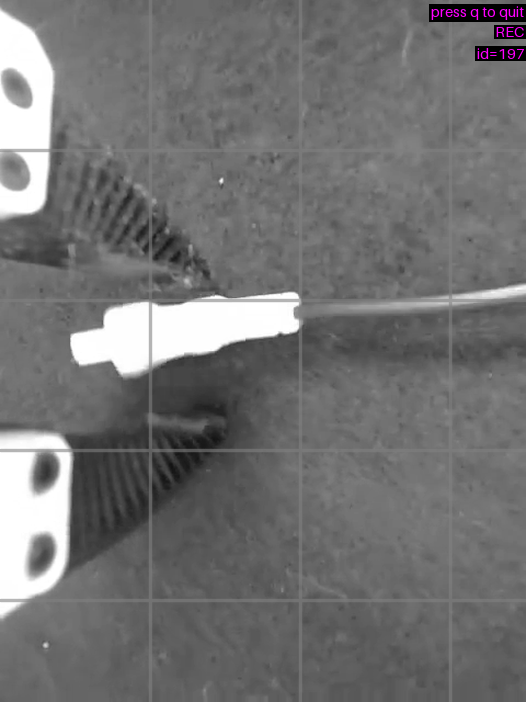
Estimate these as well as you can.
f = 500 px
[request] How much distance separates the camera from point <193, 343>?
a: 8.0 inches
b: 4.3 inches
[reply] b
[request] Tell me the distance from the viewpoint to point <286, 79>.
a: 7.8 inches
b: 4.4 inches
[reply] b
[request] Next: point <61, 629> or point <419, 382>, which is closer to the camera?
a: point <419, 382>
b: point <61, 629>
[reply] a
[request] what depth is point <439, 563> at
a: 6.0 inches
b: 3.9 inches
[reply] b
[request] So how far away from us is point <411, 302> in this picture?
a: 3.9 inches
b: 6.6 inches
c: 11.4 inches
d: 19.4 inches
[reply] a
